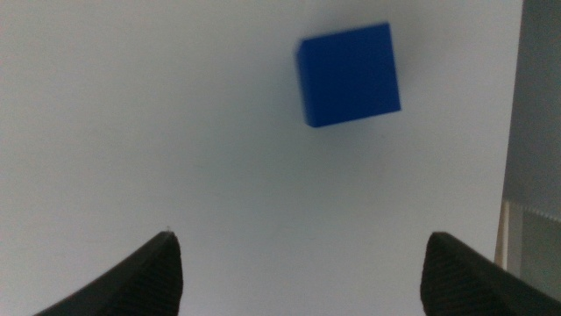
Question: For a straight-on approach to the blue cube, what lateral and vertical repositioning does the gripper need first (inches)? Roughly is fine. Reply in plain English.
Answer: Depth aside, aligning with the blue cube needs a move of 1 inch right and 2 inches up.

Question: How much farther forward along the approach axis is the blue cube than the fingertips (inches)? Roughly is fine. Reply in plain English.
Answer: The approach-axis offset between the TCP and the blue cube is 4 inches.

